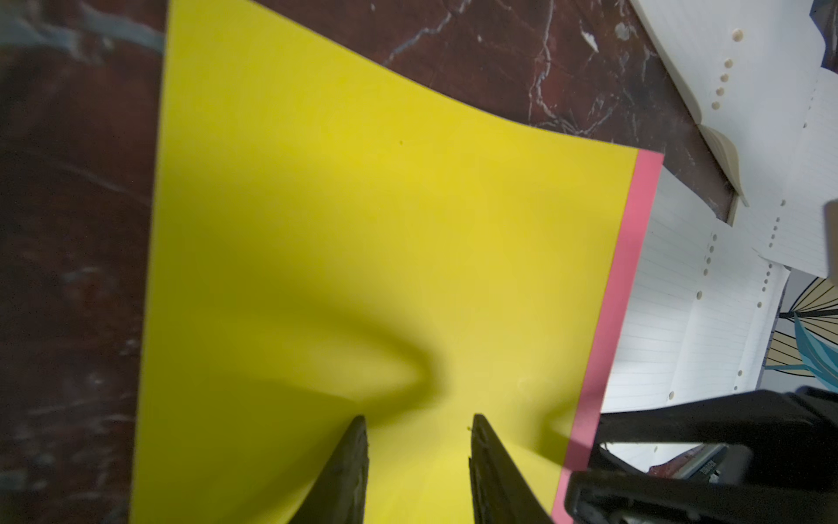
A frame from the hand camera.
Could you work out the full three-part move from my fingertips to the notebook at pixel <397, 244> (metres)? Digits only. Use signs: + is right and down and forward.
(-0.007, -0.050, 0.024)

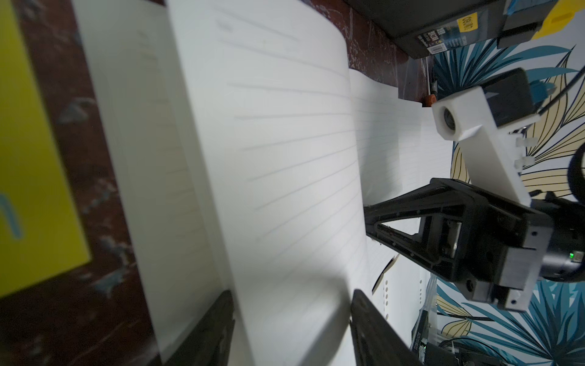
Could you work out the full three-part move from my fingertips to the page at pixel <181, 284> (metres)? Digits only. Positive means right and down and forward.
(-0.044, -0.016, -0.006)

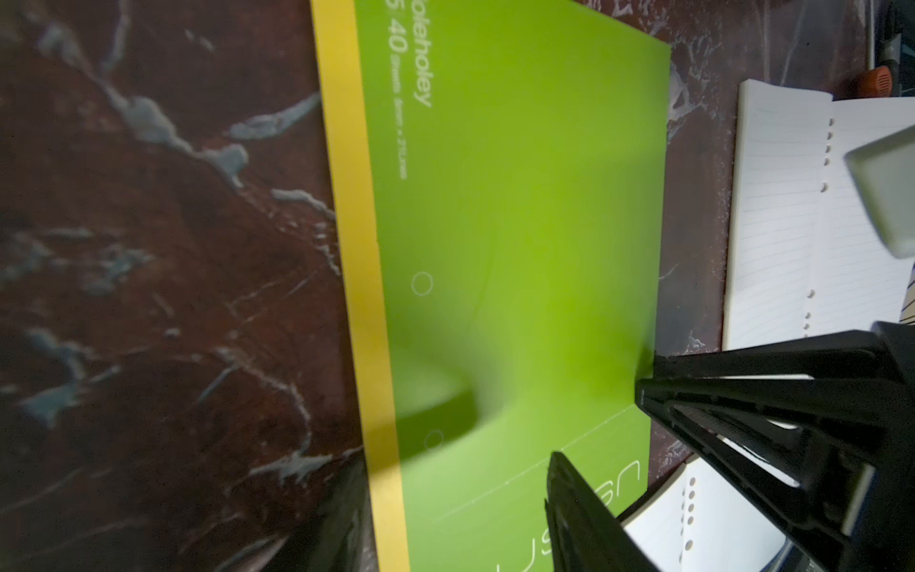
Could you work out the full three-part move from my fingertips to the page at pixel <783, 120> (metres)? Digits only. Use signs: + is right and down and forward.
(0.221, -0.083, 0.176)

